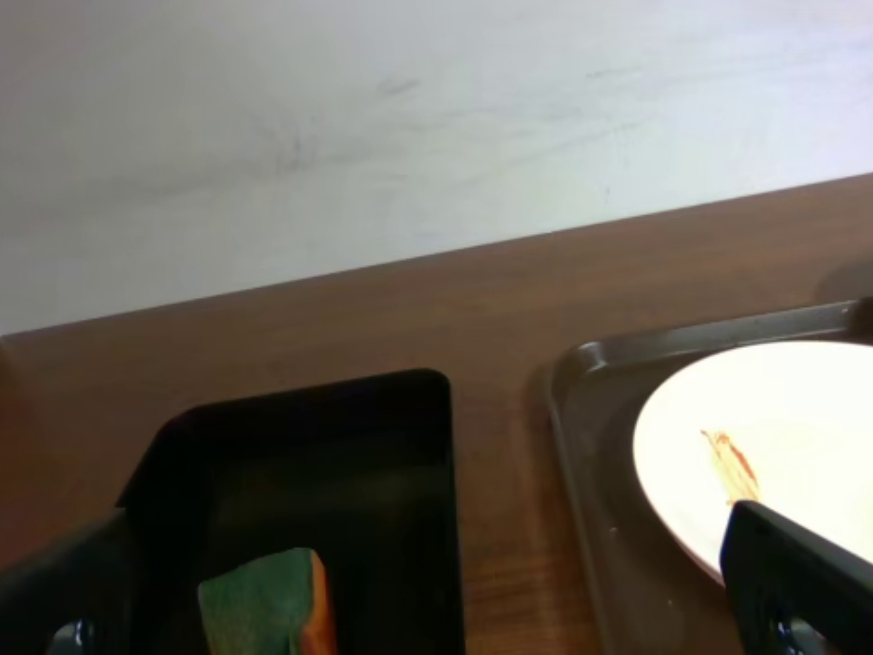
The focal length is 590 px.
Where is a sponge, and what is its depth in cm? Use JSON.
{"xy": [266, 617], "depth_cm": 25.7}
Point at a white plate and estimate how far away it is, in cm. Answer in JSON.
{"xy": [868, 430], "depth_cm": 30.7}
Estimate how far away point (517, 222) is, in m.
0.614
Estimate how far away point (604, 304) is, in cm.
47.0
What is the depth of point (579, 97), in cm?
54.9
